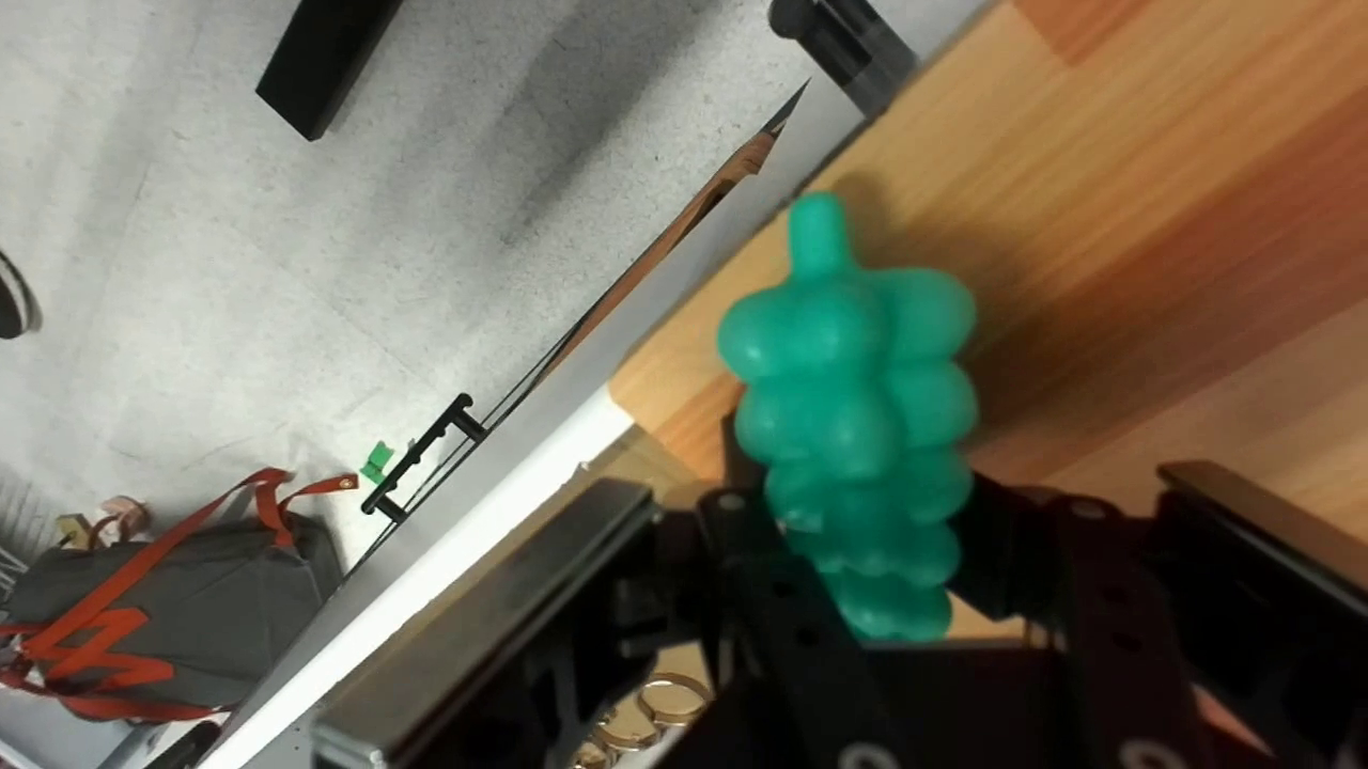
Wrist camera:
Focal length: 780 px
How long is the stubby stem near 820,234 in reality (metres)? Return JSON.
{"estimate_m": 0.014}
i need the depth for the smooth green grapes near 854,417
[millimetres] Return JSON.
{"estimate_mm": 125}
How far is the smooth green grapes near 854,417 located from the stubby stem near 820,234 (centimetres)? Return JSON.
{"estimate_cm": 3.2}
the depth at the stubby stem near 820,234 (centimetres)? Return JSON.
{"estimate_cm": 13.4}
